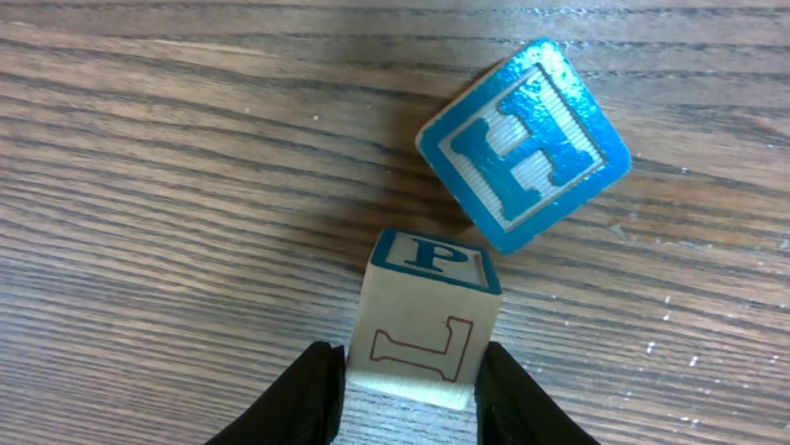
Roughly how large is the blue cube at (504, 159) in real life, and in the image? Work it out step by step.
Actual size ≈ 3.0 cm
Endpoints: (455, 194), (593, 97)
Size in pixels = √((593 - 455)² + (194 - 97)²) = 169 px
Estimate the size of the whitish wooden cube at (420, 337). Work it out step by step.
Actual size ≈ 3.9 cm
Endpoints: (407, 396), (444, 238)
Size in pixels = √((444 - 407)² + (396 - 238)²) = 162 px
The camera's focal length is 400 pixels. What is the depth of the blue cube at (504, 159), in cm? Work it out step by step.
Distance from the camera = focal length × actual size / size in pixels = 400 × 3.0 / 169 = 7.1 cm
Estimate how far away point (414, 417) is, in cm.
12.9
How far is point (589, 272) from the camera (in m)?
0.11
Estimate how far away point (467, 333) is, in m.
0.09
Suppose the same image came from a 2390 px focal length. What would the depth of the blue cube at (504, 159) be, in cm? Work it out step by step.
Distance from the camera = focal length × actual size / size in pixels = 2390 × 3.0 / 169 = 42.4 cm
